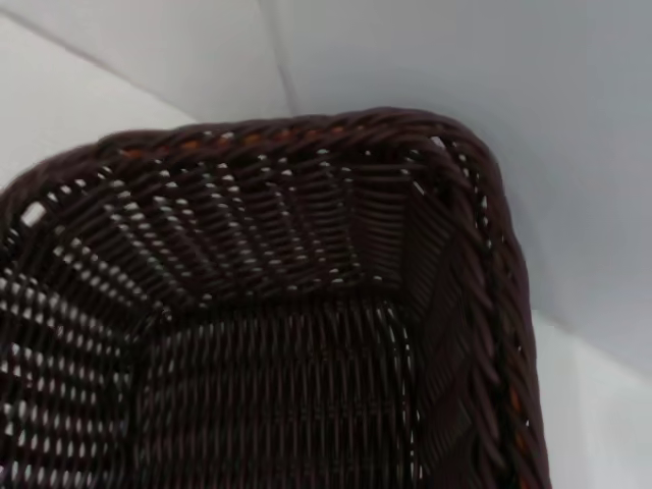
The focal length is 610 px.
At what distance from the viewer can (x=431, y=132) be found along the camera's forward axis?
0.260 m

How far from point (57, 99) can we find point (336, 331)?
27.0cm

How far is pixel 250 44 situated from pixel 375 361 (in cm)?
18.7

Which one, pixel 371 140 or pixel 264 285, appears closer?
pixel 371 140

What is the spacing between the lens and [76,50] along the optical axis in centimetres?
45.9

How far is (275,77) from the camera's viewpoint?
0.311 m

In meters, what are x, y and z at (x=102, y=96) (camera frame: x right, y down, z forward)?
(-0.166, -0.108, 0.449)

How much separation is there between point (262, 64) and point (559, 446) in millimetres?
249

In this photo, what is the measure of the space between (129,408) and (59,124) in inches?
8.33

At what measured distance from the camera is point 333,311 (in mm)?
376

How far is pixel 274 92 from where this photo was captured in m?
0.324

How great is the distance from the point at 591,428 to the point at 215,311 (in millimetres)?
225

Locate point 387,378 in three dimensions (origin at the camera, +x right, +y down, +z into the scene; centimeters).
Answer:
(3.1, 7.6, 35.4)

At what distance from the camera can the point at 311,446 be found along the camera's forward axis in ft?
1.114

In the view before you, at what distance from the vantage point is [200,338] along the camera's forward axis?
0.379 m

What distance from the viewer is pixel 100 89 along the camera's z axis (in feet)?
1.481

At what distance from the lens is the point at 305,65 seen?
0.932ft

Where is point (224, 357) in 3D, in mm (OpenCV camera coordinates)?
(-65, 67, 371)

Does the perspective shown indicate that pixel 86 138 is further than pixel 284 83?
Yes

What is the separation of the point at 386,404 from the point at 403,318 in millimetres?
51
